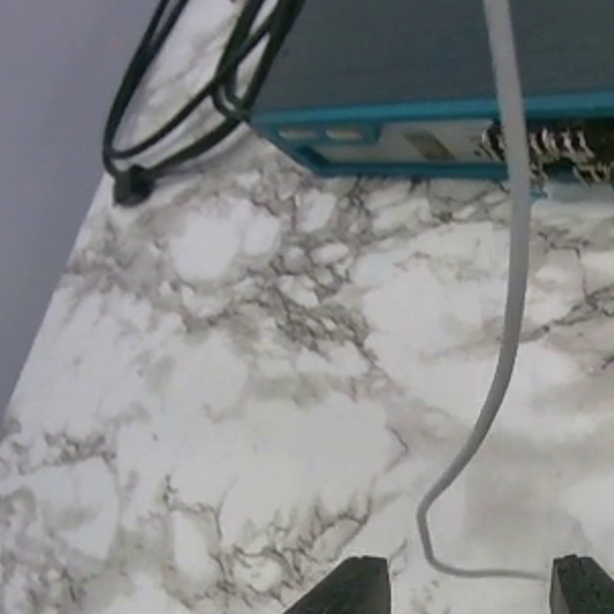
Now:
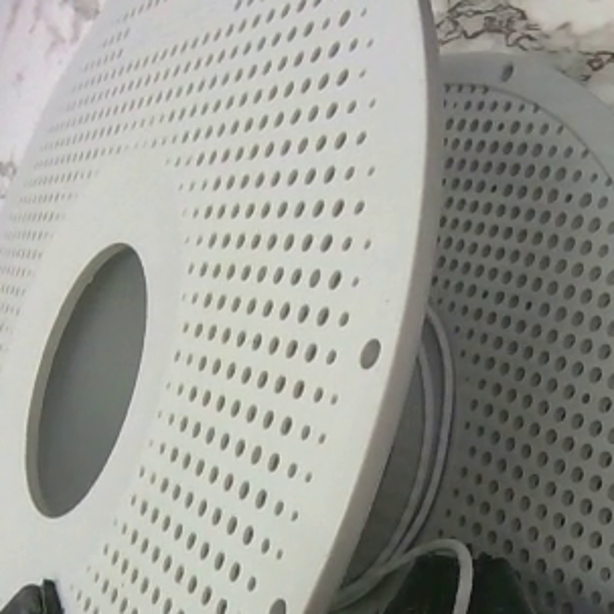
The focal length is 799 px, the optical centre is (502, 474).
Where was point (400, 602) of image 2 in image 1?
on the gripper
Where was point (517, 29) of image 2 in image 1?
out of view
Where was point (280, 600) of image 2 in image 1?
moved
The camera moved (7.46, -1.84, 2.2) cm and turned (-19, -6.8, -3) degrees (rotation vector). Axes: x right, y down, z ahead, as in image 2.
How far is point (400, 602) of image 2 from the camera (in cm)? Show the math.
Same point in image 1: it moves with the camera, so can't triangulate
Depth by eye ~ 11.6 cm
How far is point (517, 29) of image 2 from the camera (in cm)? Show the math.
Same point in image 1: out of view, so can't triangulate
Depth by eye ~ 18.2 cm
